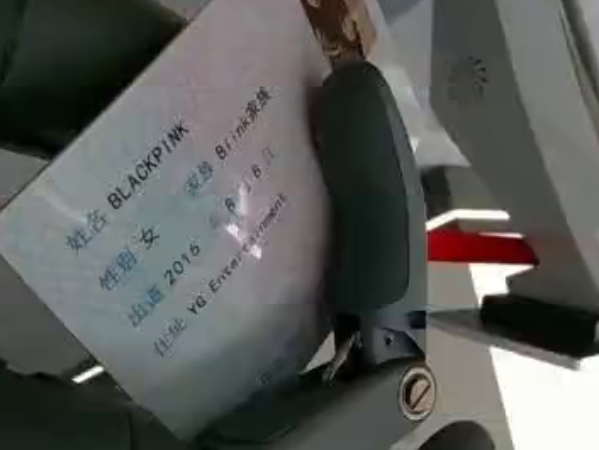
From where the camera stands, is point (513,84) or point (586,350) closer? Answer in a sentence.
Of point (586,350) and point (513,84), the one nearer the lens is point (586,350).
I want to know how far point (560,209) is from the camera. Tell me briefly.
The range from the camera to point (560,209) is 114 centimetres.
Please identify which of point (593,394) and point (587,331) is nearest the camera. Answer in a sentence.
In this photo, of point (593,394) and point (587,331), the one closer to the camera is point (587,331).
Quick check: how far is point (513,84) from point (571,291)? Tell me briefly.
As the crow flies, point (513,84) to point (571,291) is 36 centimetres.
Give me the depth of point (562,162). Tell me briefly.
The z-distance from the camera to point (562,162) is 121 centimetres.
